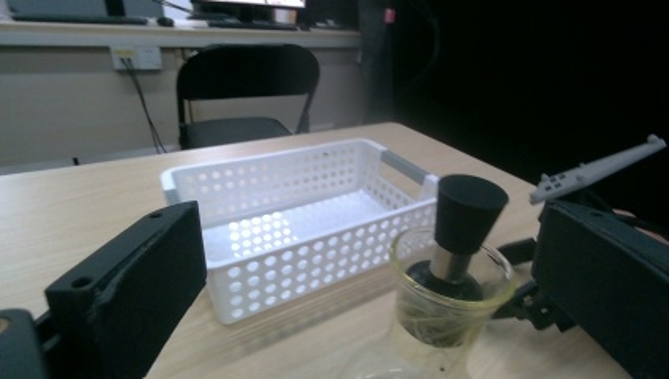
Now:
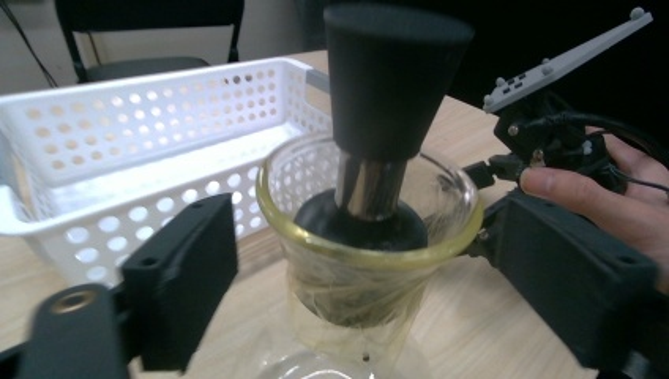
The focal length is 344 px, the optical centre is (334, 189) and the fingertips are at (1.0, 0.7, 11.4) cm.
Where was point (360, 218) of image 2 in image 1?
[444, 281]
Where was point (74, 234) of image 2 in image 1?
[233, 271]
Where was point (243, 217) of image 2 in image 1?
[333, 269]
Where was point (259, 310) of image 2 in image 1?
[344, 343]
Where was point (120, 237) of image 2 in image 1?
[256, 276]
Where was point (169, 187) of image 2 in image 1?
[292, 244]
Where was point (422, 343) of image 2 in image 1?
out of view
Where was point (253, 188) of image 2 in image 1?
[344, 247]
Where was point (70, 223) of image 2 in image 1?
[233, 264]
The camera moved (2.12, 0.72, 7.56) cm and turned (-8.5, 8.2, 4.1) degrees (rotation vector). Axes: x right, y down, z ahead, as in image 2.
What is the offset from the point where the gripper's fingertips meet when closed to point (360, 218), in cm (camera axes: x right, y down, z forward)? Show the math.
Match in image 1: (444, 281)
Lens distortion: small
Without the rotation = (444, 281) rotated by (8.5, -8.2, -4.1) degrees = (394, 220)
Parallax in x = 394 − 360 = 34 px
Pixels from centre = 394 − 334 = 60 px
Depth = (focal length × move right − pixels from centre × move ahead) / parallax = (344 × 2.12 − 60 × 7.56) / 34 = (729.28 − 453.6) / 34 = 275.68 / 34 = 8.1 cm
Right of the camera = (x − centre x) × depth / focal length = (360 − 334) × 8.1 / 344 = 0.6 cm
Down from the camera = (y − centre y) × depth / focal length = (218 − 189) × 8.1 / 344 = 0.7 cm
From the fingertips = (right, down, depth) − fingertips = (0.6, 0.7, 8.1) − (1.0, 0.7, 11.4) = (-0.4, 0.0, -3.3) cm
Between the fingers? maybe
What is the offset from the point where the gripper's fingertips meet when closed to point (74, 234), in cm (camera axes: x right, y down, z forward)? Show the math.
Match in image 1: (233, 271)
Lens distortion: small
Without the rotation = (233, 271) rotated by (8.5, -8.2, -4.1) degrees = (185, 230)
Parallax in x = 185 − 74 = 111 px
Pixels from centre = 185 − 334 = -149 px
Depth = (focal length × move right − pixels from centre × move ahead) / parallax = (344 × 2.12 − (-149) × 7.56) / 111 = (729.28 − (-1126.44)) / 111 = 1855.72 / 111 = 16.7 cm
Right of the camera ≈ -12.8 cm
Down from the camera ≈ 2.2 cm
From the fingertips = (right, down, depth) − fingertips = (-12.8, 2.2, 16.7) − (1.0, 0.7, 11.4) = (-13.8, 1.5, 5.3) cm
Between the fingers? no
